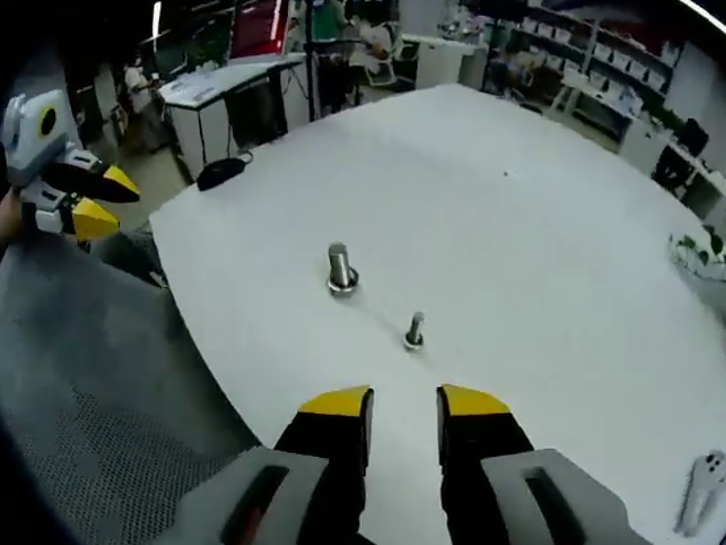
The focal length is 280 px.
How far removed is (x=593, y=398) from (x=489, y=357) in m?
0.147

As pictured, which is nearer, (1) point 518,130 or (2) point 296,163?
(2) point 296,163

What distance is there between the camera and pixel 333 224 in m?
0.404

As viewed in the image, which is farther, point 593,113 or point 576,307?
point 593,113

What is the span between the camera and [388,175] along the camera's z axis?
1.569 feet

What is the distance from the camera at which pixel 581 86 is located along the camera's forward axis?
1.494 meters

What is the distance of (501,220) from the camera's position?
0.396 meters

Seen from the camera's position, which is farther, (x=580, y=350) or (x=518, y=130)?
(x=518, y=130)

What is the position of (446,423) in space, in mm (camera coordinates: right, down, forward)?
(25, 48, 76)

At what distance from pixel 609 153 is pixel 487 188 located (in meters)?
0.712

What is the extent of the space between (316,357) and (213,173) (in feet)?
1.477

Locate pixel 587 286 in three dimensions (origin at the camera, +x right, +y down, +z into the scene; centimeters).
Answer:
(32.2, 2.3, 30.7)

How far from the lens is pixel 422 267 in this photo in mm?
345

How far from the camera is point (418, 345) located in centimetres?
27.6

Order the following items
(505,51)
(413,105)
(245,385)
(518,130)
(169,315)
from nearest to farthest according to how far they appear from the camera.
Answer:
(245,385)
(169,315)
(518,130)
(413,105)
(505,51)

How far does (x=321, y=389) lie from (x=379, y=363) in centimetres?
6.5

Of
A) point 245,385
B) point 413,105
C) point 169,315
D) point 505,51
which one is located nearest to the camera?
point 245,385

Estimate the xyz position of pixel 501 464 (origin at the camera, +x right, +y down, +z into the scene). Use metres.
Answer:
(0.032, 0.047, 0.049)

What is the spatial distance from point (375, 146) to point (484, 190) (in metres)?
0.251

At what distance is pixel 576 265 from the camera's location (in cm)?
33.2

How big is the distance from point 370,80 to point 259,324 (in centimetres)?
252.5

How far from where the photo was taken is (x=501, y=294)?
31.3 centimetres

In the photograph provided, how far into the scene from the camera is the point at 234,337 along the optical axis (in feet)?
0.977
